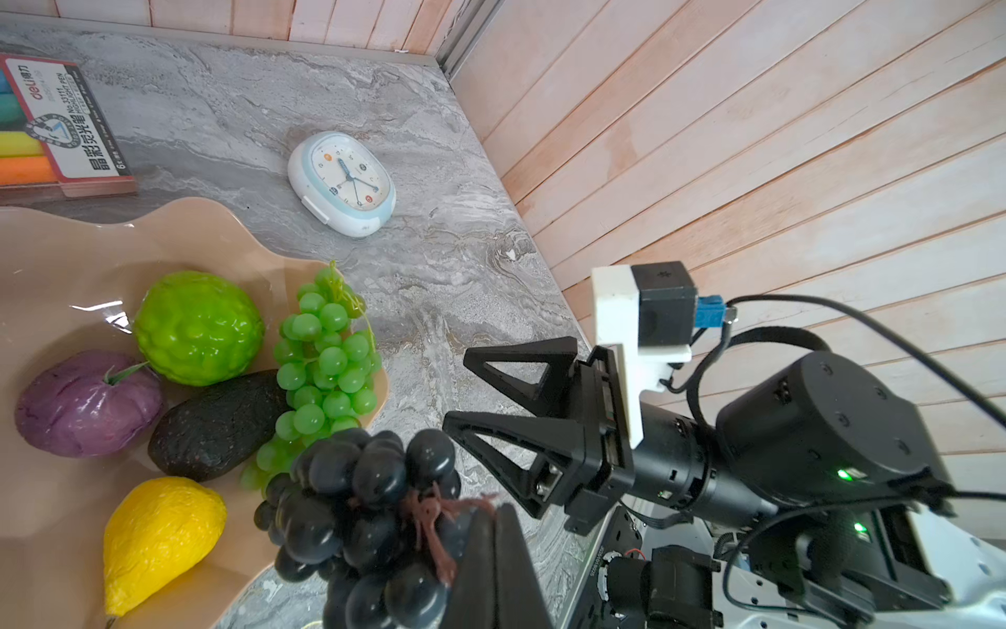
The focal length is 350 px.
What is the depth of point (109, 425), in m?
0.20
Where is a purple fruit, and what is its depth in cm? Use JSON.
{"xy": [78, 415], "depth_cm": 18.8}
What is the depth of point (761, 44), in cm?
42.9
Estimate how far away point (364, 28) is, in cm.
49.2
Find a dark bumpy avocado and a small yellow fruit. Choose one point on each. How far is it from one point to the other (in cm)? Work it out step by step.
Dark bumpy avocado: at (218, 426), depth ≈ 22.6 cm
Small yellow fruit: at (165, 525), depth ≈ 18.9 cm
Gap across the image ≈ 3.9 cm
Depth gap = 22.6 - 18.9 = 3.7 cm
Distance = √(gap across the image² + depth gap²) = √(3.9² + 3.7²) = 5.4 cm
